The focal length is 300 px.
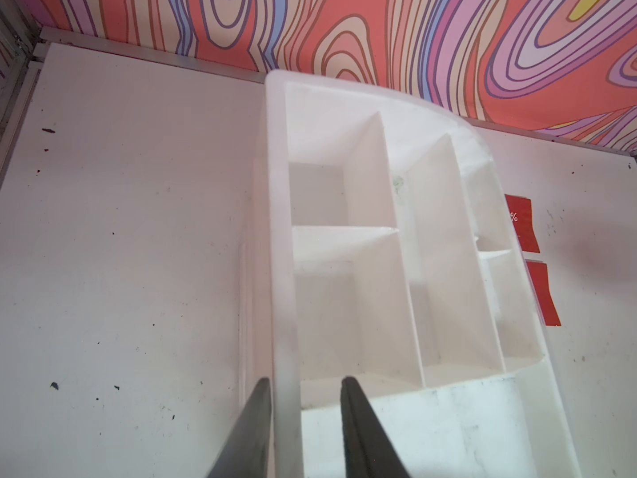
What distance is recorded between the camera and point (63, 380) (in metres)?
0.286

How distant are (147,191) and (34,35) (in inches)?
11.02

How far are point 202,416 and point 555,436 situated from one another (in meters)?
0.297

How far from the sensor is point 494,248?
0.206m

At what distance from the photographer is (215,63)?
451 mm

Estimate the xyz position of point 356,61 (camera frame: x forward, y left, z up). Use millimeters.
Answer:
(473, -61, 268)

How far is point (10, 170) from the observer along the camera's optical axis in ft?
1.055

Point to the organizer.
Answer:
(386, 266)

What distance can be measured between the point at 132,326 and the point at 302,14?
42.8cm

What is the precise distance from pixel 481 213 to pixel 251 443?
201mm

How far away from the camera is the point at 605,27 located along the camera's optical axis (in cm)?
44.2

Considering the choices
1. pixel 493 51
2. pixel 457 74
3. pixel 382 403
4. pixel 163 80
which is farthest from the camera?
pixel 457 74

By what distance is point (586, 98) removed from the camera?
1.854 feet

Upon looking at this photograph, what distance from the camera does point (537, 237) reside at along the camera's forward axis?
531 millimetres

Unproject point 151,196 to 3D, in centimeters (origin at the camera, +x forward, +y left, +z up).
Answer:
(35.8, 20.6, 5.0)

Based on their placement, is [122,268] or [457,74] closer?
[122,268]

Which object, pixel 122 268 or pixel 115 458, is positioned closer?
pixel 115 458

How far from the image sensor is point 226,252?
1.203 feet
